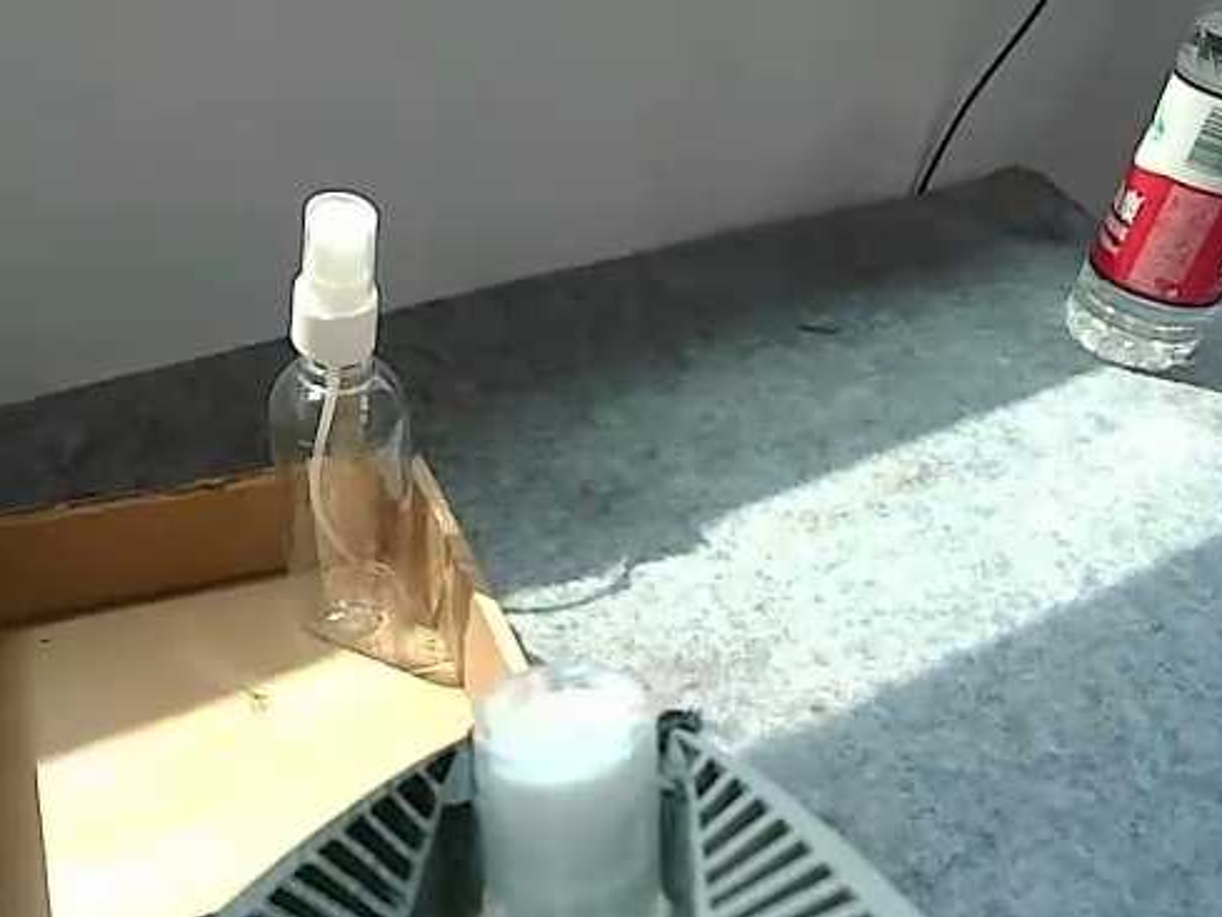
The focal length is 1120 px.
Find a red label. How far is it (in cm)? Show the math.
Pixel: (1175, 238)
Endpoints: (1154, 298), (1187, 185)
Apparent size = sqrt((1187 - 1154)^2 + (298 - 185)^2) = 118 px
Actual size ≈ 5.0 cm
Depth = focal length * actual size / apparent size = 1120 * 5.0 / 118 = 47.5 cm
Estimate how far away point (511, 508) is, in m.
0.433
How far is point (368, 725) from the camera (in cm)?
35.2
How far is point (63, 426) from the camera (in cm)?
44.7
